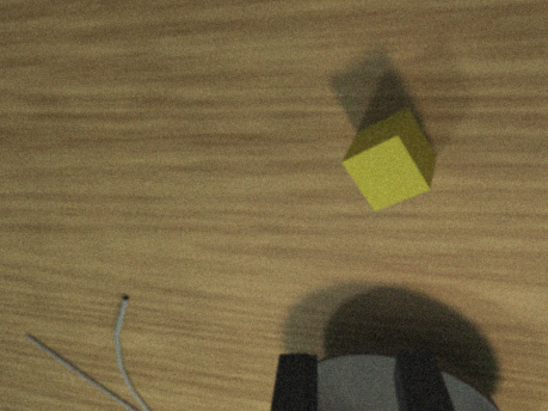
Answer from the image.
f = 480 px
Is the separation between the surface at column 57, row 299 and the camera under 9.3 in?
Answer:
No
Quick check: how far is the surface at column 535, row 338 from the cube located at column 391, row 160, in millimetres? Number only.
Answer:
162
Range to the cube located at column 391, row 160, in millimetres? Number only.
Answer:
210
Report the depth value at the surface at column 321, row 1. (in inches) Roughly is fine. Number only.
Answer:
8
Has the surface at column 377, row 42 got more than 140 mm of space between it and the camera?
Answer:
Yes
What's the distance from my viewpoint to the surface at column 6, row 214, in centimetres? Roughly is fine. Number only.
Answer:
40
